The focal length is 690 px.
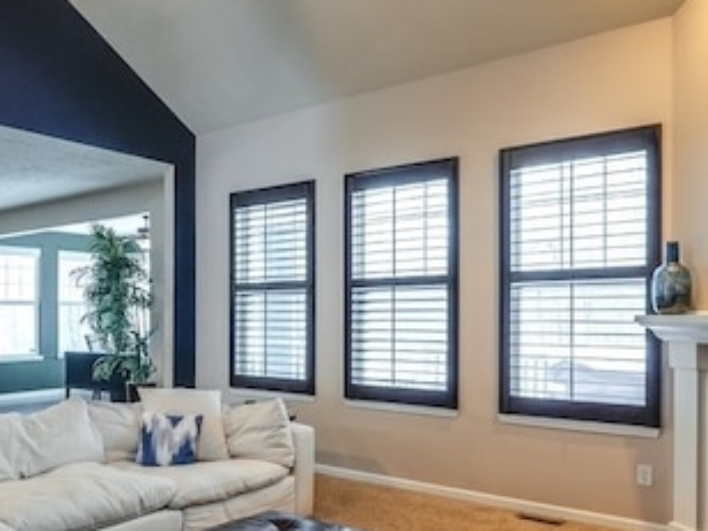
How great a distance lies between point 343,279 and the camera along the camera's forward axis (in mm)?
5538

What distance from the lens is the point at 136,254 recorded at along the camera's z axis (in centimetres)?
639

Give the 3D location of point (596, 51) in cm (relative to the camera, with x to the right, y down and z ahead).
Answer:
(140, -126, 472)

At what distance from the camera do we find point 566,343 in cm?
470

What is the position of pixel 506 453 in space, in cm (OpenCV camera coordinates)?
(97, 126, 479)

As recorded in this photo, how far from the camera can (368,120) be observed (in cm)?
551

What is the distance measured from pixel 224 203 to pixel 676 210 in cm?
342

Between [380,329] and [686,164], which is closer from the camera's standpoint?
[686,164]

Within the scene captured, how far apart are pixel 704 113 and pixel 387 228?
202 centimetres

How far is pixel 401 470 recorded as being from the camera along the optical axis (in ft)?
16.9

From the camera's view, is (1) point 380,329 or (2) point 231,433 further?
(1) point 380,329

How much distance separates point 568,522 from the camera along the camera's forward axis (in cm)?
449

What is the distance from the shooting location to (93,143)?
5.19 m

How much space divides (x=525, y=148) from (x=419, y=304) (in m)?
1.24

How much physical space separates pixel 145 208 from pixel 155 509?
12.8 ft

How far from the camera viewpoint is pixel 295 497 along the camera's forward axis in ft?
13.4

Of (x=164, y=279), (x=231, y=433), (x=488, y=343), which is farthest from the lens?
(x=164, y=279)

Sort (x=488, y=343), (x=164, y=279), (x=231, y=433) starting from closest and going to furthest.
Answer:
1. (x=231, y=433)
2. (x=488, y=343)
3. (x=164, y=279)

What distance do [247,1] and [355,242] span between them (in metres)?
1.90

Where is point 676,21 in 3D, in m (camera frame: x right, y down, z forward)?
(1.74, -1.34, 4.50)

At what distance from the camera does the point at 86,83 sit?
16.9 ft

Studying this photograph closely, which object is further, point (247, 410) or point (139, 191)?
point (139, 191)

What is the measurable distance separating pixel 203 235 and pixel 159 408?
2514 mm
